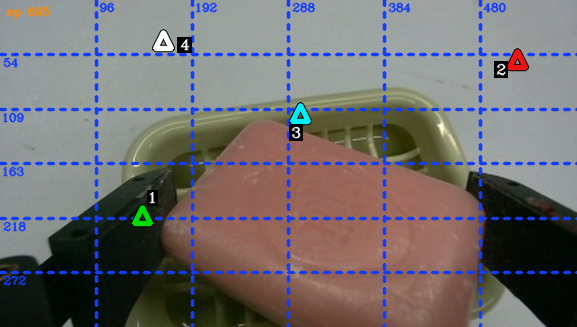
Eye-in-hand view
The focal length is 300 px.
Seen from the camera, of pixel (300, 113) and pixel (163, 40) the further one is pixel (163, 40).
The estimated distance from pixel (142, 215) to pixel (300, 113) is seven centimetres.
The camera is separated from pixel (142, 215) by seven centimetres.
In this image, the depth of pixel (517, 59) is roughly seventeen centimetres.
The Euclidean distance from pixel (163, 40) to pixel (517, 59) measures twenty centimetres.
